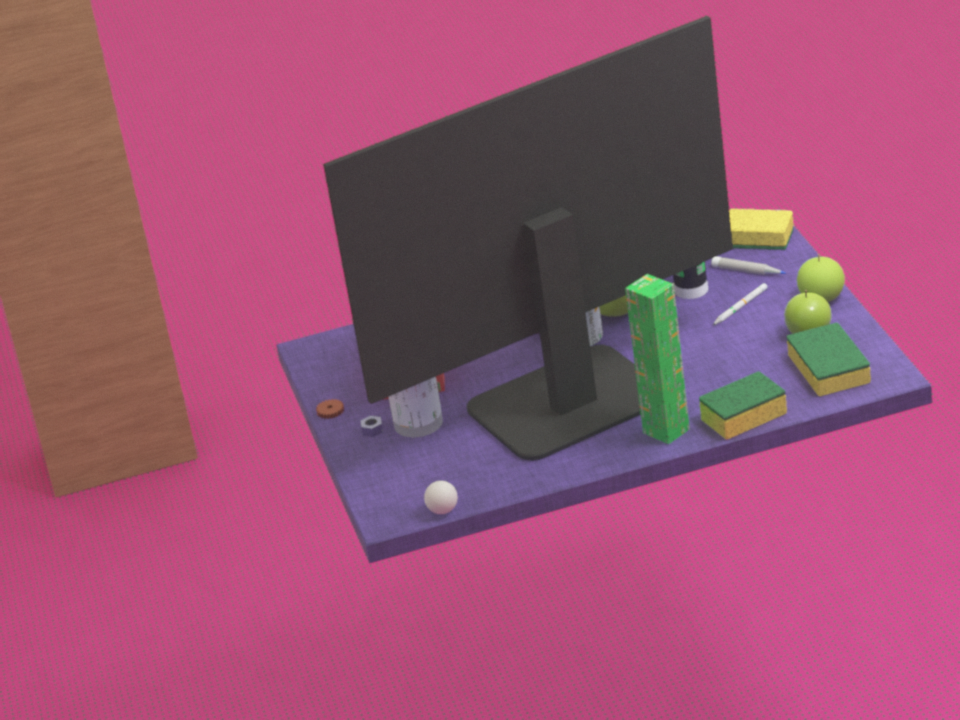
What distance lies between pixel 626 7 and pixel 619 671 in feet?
7.96

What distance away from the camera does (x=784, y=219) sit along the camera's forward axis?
11.677 feet

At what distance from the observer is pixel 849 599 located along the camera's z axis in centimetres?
414.5

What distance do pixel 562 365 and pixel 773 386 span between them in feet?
0.86

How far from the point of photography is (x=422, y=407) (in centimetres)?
326.6

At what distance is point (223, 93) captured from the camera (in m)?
6.01

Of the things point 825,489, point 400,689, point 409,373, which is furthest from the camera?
point 825,489

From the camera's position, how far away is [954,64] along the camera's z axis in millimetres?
5640

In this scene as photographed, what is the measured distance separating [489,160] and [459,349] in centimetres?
24.6

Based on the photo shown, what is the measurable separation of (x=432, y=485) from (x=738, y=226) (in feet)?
2.25

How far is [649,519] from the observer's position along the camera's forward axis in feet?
14.43

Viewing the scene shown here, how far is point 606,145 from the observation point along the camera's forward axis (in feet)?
10.36

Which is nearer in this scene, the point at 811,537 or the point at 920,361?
the point at 811,537

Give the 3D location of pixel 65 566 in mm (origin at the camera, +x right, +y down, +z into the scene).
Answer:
(-719, 358, 4512)

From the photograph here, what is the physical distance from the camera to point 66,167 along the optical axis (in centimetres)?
438.0

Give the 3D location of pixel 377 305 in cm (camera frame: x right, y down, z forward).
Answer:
(-12.2, -6.5, 308.4)

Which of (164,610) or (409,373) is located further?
(164,610)
